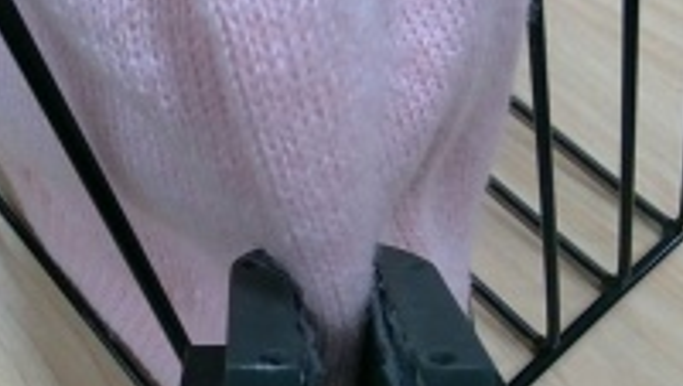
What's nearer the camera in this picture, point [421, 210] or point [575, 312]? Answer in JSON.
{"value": "point [421, 210]"}
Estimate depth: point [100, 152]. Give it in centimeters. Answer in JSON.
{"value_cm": 10.6}
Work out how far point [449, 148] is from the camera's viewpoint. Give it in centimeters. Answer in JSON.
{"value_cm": 10.9}
